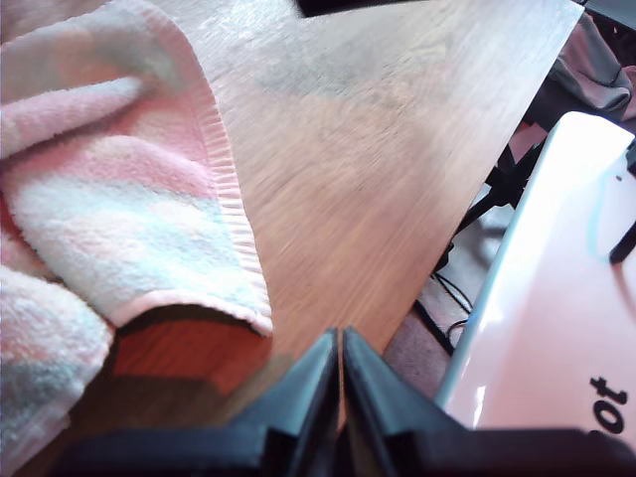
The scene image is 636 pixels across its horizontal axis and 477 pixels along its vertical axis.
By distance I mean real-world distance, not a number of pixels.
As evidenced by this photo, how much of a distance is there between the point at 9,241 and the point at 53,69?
0.104m

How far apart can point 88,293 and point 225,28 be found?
9.01 inches

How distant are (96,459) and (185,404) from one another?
12.5 cm

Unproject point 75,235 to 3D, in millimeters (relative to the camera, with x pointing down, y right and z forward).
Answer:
(-4, -99, 180)

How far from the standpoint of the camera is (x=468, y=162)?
1.007 feet

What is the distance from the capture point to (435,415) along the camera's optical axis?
0.083 meters

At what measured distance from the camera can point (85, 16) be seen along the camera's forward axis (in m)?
0.244

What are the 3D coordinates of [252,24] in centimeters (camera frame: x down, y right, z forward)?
(-16.1, -5.3, 33.1)

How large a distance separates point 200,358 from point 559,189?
26.3 cm

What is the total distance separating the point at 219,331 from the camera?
0.192 metres

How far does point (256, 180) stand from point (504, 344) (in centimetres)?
15.5

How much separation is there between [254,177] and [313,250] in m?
0.054

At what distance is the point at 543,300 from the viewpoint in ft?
0.813

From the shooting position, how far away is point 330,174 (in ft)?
0.867

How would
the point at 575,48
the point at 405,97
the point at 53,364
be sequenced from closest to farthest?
the point at 53,364 < the point at 405,97 < the point at 575,48

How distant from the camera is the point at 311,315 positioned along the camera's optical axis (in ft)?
0.682

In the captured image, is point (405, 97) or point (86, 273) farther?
point (405, 97)

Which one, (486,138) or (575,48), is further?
(575,48)

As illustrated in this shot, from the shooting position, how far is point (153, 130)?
0.244 m

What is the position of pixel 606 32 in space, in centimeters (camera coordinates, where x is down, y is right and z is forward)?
(-47.3, 63.0, 100.4)

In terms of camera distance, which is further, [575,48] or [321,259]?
[575,48]

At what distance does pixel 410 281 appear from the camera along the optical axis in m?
0.236

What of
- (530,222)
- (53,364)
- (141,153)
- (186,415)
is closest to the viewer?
(53,364)
